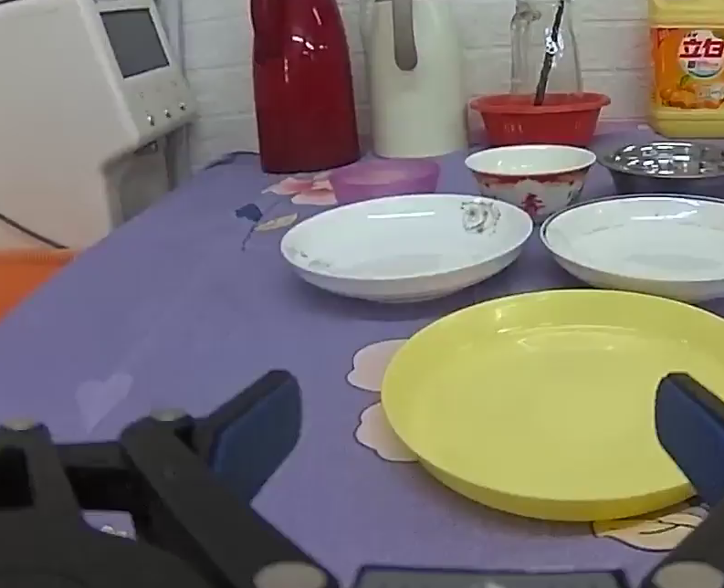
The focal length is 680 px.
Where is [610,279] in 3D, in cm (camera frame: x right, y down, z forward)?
(14.3, -0.7, 37.6)

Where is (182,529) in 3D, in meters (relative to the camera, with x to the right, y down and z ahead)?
(-0.022, 0.027, 0.074)

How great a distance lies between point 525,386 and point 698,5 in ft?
2.36

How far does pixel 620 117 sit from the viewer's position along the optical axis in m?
0.95

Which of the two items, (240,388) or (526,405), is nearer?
(526,405)

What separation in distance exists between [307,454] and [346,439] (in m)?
0.02

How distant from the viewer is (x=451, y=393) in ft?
1.08

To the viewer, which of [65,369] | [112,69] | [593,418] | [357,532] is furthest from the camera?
[112,69]

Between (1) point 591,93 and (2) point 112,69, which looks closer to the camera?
(2) point 112,69

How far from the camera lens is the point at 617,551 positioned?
8.14 inches

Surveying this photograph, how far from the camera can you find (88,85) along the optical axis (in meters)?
0.79

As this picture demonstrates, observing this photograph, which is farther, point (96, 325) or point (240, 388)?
point (96, 325)

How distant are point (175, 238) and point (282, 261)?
14.3 centimetres

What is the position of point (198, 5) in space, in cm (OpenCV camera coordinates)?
(-26.8, -43.2, 96.4)

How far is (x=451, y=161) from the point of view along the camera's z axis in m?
0.82

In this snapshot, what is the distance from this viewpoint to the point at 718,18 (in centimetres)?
76.4

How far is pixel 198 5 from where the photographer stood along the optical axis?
37.99 inches

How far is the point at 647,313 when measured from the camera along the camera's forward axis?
1.142 ft

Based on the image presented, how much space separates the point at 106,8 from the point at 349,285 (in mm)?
627

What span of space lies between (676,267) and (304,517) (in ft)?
1.01

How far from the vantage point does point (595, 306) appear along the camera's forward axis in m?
0.37

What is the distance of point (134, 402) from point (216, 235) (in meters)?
0.29

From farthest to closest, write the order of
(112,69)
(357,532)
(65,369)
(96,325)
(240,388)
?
(112,69) > (96,325) > (65,369) > (240,388) > (357,532)
